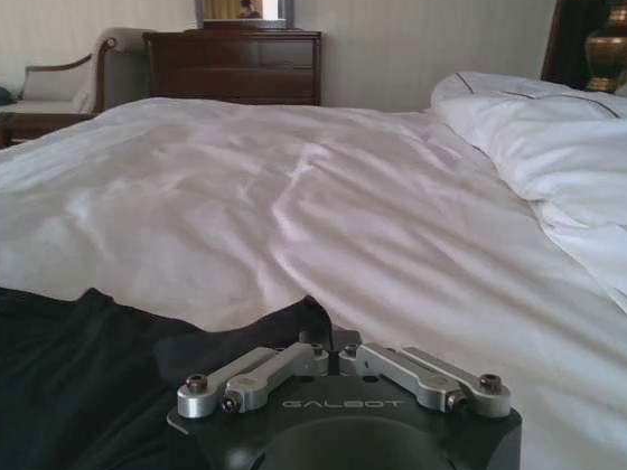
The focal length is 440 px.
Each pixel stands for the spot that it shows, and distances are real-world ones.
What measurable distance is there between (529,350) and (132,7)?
11.851ft

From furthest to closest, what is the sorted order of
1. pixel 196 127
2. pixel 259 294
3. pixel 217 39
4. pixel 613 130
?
pixel 217 39
pixel 196 127
pixel 613 130
pixel 259 294

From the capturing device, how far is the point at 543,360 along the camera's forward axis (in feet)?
1.033

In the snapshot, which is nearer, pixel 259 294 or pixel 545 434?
pixel 545 434

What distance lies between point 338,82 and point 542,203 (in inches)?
115.04

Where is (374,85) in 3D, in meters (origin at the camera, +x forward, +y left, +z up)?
(3.217, -0.446, 1.095)

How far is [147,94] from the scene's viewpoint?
310.9cm

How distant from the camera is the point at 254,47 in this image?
2.769 meters

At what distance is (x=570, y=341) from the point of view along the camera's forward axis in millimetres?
331

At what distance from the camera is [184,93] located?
114.73 inches

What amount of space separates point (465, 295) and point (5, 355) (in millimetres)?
376

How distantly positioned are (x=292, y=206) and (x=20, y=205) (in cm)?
35.7

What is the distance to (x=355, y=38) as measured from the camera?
3104mm

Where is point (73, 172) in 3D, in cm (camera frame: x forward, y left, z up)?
(70.4, 39.0, 10.1)

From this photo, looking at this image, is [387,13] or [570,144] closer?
[570,144]

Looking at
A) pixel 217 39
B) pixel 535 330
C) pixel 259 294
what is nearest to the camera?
pixel 535 330

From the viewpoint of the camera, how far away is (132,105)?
1.392m

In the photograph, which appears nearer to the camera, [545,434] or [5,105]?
[545,434]

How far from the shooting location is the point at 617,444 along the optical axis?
259 millimetres

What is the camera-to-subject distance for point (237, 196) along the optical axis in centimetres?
62.0

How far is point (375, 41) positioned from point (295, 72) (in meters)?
0.711

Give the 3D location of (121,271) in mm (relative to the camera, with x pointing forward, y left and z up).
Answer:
(449, 198, -38)

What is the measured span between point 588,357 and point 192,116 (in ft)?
3.674
